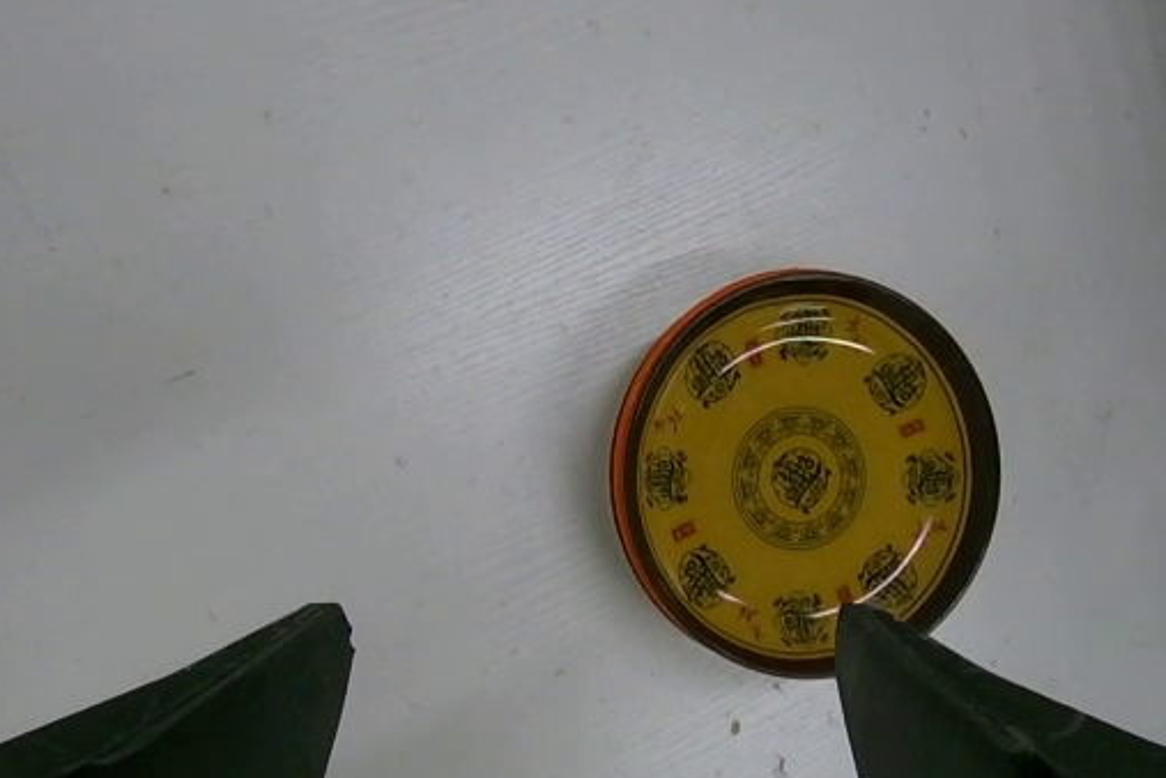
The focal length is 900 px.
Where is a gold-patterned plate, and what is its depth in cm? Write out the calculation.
Position in the image: (806, 463)
Edge pixels: (625, 551), (980, 386)
Size in the image = sqrt((980 - 625)**2 + (551 - 386)**2) = 391 px
Real size ~ 15.2 cm
Distance = focal length * real size / size in the image = 900 * 15.2 / 391 = 35.0 cm
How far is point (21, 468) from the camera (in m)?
0.31
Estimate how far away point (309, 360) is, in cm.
32.6
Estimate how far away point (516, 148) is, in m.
0.34
